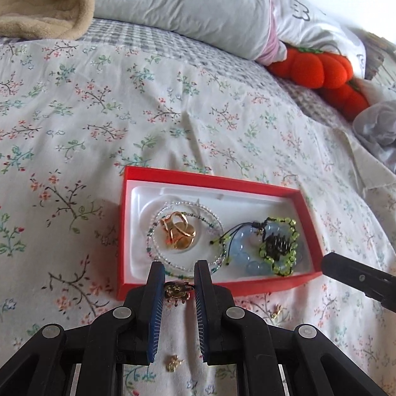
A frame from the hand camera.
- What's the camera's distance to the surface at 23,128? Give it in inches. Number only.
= 8.4
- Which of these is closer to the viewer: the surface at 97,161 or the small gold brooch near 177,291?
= small gold brooch near 177,291
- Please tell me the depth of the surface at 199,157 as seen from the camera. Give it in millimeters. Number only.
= 288
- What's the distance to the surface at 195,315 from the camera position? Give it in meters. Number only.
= 0.181
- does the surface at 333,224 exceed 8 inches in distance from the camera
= Yep
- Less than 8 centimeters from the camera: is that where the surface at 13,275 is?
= Nope
